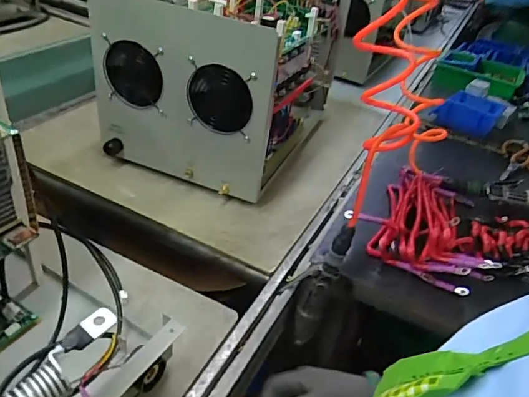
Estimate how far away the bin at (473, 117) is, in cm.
115.8
